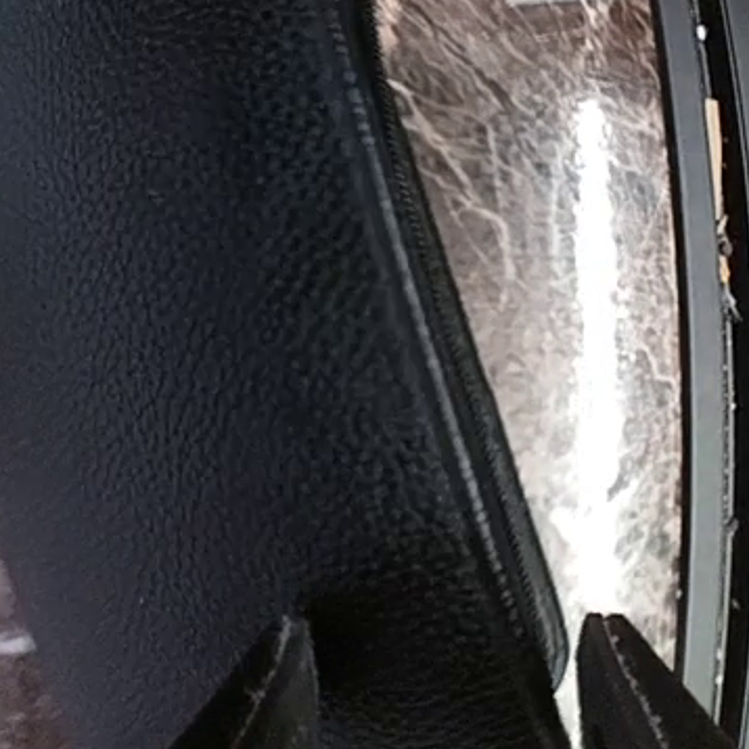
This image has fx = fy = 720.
Operator: I'm aiming for the black case @ (229, 413): left or right from here? Tell me briefly.
Robot: Left, I think.
Operator: Along the approach direction, how far must the gripper still advance to reach the black case @ (229, 413)? (Unit: m) Tell me briefly.
Robot: Roughly 0.021 meters ahead of the tips.
